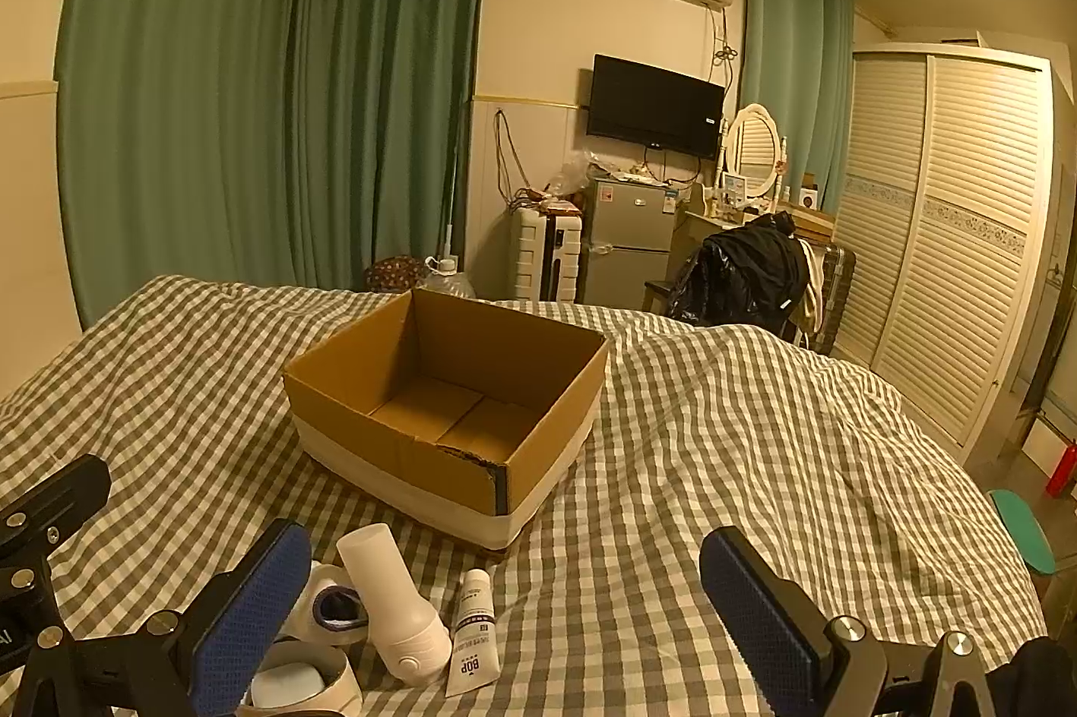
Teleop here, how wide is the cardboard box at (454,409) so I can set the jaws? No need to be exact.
25 cm
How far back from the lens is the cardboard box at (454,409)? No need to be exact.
48 cm
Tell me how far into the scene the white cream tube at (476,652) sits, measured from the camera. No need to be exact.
23 cm
